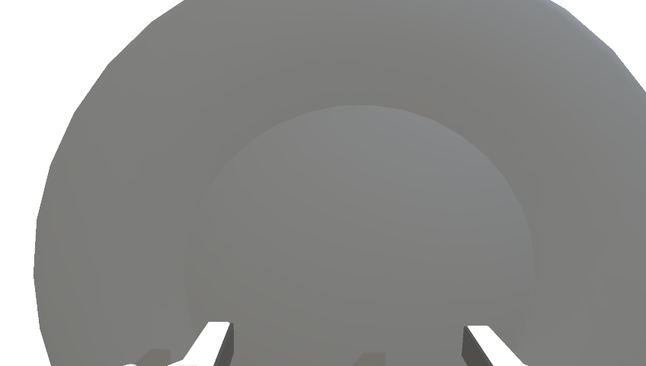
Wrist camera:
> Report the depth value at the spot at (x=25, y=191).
Around 8.2 in.
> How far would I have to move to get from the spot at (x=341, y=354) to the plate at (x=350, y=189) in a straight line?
Around 2.9 in.
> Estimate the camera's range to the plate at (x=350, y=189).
Around 7.9 in.
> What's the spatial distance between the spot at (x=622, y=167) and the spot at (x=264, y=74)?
Around 5.6 in.
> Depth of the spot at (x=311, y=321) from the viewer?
Around 8.2 in.
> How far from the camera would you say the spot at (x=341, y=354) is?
Around 8.3 in.
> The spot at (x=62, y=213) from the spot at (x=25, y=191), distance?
Around 1.3 in.
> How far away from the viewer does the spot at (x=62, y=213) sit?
Around 7.4 in.
